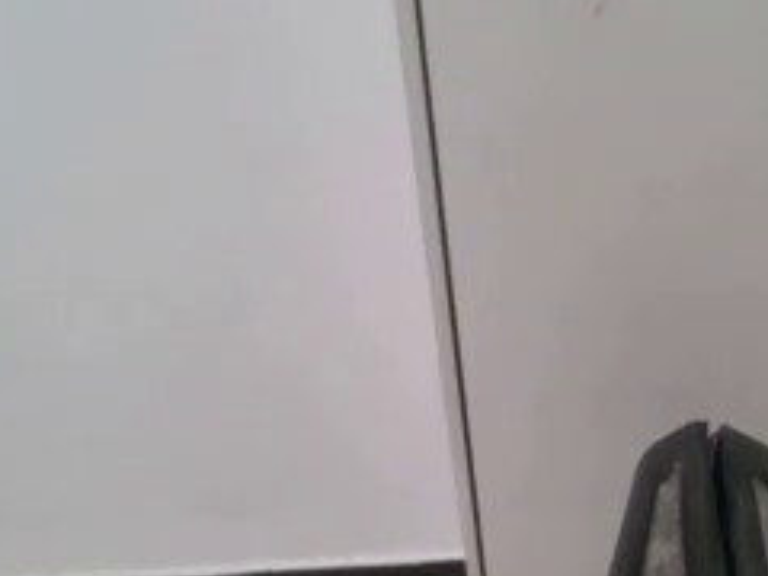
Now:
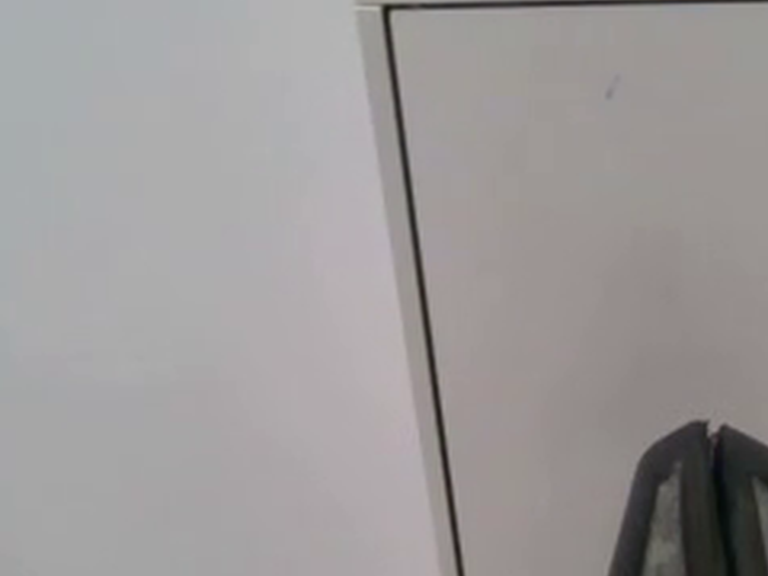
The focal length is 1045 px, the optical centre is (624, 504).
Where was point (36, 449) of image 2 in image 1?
[80, 376]
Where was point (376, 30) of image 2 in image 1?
out of view
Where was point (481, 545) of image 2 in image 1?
[489, 427]
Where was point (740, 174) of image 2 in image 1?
[710, 84]
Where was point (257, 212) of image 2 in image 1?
[286, 152]
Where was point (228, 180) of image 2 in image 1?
[260, 122]
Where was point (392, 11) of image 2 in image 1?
out of view
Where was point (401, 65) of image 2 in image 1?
out of view
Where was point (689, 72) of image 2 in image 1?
out of view
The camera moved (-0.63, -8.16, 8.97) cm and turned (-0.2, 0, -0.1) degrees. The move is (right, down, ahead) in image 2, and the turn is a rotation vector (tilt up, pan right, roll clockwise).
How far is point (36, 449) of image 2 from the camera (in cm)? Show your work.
In image 1: (80, 376)
Lens distortion: small
With the camera's turn undone = (80, 376) rotated by (0.2, 0, 0.1) degrees = (80, 371)
Disparity in y = 371 − 449 = -78 px
Pixels from centre = 371 − 504 = -133 px
Depth = (focal length × move down − pixels from centre × move ahead) / disparity = (1045 × (-8.16) − (-133) × 8.97) / (-78) = (-8527.2 − (-1193.01)) / (-78) = -7334.19 / (-78) = 94.0 cm
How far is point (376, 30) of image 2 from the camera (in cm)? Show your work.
In image 1: out of view, so can't triangulate
Depth ≈ 42.2 cm
